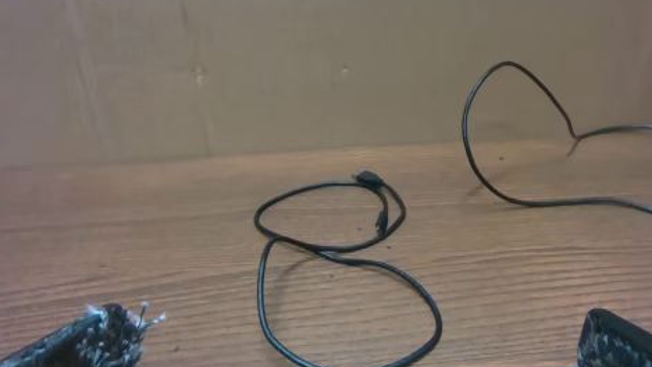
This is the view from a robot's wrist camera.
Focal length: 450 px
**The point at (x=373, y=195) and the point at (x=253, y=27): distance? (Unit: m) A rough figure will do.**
Approximately 0.26 m.

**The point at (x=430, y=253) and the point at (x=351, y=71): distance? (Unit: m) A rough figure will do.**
Approximately 0.29 m.

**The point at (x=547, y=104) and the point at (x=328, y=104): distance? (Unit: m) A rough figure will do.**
Approximately 0.30 m.

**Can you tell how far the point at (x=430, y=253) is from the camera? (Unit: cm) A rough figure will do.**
Depth: 41 cm.

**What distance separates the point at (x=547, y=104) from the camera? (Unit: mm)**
600 mm.

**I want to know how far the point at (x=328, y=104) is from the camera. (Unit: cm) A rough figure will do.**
Close to 61 cm.

